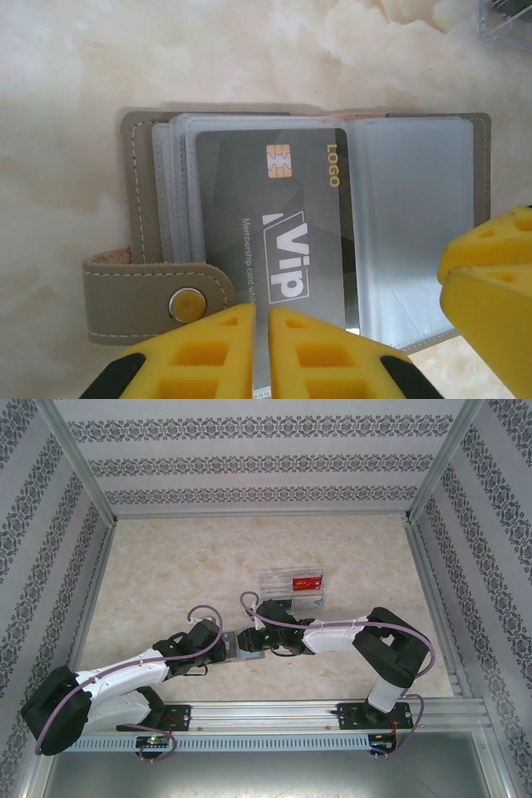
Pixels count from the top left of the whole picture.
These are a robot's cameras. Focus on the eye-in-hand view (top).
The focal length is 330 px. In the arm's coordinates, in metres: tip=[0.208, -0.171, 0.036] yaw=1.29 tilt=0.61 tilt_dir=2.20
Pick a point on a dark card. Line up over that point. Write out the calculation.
Dark card: at (275, 217)
Going straight down, the gripper lands at: (245, 307)
Error right in the image ≈ 0.010 m
Error up in the image ≈ 0.029 m
Image right, in the arm's axes = (cos(yaw), sin(yaw)) = (cos(1.29), sin(1.29)) = (0.277, 0.961)
Image up, in the arm's axes = (-sin(yaw), cos(yaw)) = (-0.961, 0.277)
Move = error right × image right + error up × image up = 0.010 × (0.277, 0.961) + 0.029 × (-0.961, 0.277) = (-0.025, 0.018) m
New position = tip + move = (0.208, -0.171) + (-0.025, 0.018) = (0.183, -0.153) m
Length of the move = √((-0.025)² + 0.018²) = 0.031 m
Lined up already (within 0.02 m)? 0.031 ≥ 0.02, so no
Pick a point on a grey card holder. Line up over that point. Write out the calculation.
Grey card holder: at (141, 200)
Going straight down, the gripper lands at: (245, 307)
Error right in the image ≈ -0.032 m
Error up in the image ≈ 0.035 m
Image right, in the arm's axes = (cos(yaw), sin(yaw)) = (cos(1.29), sin(1.29)) = (0.277, 0.961)
Image up, in the arm's axes = (-sin(yaw), cos(yaw)) = (-0.961, 0.277)
Move = error right × image right + error up × image up = -0.032 × (0.277, 0.961) + 0.035 × (-0.961, 0.277) = (-0.042, -0.021) m
New position = tip + move = (0.208, -0.171) + (-0.042, -0.021) = (0.166, -0.192) m
Length of the move = √((-0.042)² + (-0.021)²) = 0.047 m
Lined up already (within 0.02 m)? 0.047 ≥ 0.02, so no
